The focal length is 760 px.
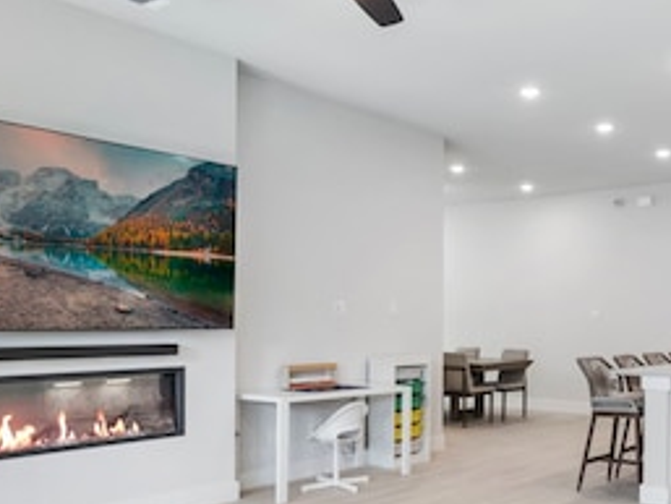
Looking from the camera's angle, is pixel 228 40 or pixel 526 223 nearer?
pixel 228 40

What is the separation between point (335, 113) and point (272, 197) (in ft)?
3.24

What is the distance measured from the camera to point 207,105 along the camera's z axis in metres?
5.42

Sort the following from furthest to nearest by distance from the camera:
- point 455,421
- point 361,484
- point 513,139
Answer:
point 455,421 → point 513,139 → point 361,484

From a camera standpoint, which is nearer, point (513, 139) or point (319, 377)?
point (319, 377)

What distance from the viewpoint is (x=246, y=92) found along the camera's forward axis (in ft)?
19.5

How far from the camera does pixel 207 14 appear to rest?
4756mm

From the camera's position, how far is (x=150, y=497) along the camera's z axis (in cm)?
492

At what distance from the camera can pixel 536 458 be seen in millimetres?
6493

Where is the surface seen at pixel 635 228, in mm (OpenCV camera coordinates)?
(3851, -317, 9254)

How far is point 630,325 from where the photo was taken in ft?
29.9

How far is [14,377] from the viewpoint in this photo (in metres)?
4.53

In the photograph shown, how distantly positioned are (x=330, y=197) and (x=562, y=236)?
15.4ft

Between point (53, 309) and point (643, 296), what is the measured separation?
22.8 feet

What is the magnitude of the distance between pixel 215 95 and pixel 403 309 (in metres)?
2.59

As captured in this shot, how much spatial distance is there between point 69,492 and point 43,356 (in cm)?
80

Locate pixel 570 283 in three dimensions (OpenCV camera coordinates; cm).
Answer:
(317, 41, 982)

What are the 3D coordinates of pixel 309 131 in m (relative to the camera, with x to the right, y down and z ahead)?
(-0.14, -0.93, 6.33)

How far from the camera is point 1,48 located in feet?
15.2

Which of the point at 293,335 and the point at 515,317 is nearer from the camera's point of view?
the point at 293,335

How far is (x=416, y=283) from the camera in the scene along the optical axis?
7.11m

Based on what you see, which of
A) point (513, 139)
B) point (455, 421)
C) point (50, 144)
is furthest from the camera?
point (455, 421)

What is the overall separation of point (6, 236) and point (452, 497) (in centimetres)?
313
